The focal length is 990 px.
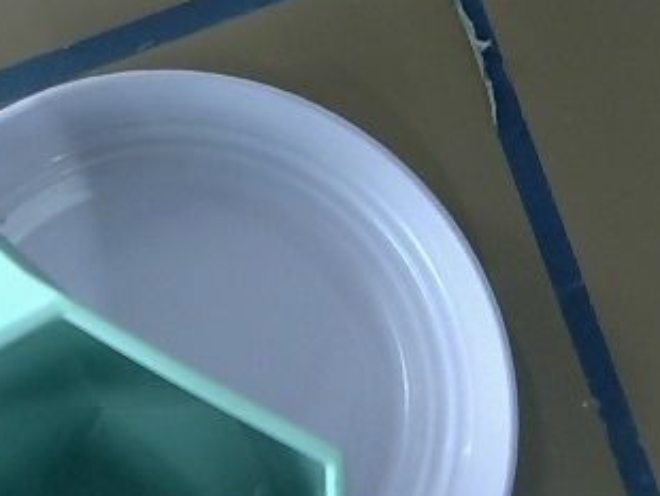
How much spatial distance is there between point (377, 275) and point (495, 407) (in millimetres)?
51

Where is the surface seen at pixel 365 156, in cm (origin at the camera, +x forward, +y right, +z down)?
(28.8, 1.0, -2.6)

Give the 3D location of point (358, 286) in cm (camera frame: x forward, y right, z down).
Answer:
(30.2, 0.9, 1.2)

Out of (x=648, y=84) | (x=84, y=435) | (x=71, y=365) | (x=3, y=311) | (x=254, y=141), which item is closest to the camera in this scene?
(x=3, y=311)

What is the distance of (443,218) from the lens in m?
0.29

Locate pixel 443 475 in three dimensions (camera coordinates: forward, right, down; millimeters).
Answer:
(300, 34, 68)

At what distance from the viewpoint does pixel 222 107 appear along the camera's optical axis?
0.928ft

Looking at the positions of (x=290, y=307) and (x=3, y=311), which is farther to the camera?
(x=290, y=307)

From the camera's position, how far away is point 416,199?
0.29 m

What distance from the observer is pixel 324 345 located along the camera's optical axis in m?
0.30

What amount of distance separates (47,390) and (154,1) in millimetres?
151

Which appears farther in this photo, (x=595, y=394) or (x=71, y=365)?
(x=595, y=394)

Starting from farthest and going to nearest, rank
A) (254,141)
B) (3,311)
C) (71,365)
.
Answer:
(254,141) > (71,365) > (3,311)

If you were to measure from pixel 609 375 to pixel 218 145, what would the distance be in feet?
0.46

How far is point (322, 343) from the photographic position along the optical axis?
30.4 centimetres

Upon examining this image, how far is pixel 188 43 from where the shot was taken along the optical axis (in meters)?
0.30

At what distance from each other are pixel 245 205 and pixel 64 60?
0.07 m

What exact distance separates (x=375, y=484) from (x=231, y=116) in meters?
0.12

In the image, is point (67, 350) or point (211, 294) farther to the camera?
point (211, 294)

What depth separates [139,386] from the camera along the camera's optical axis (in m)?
0.21

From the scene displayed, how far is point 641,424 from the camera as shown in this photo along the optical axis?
318 mm

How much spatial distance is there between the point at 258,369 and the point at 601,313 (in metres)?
0.11

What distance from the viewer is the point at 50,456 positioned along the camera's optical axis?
21.6cm
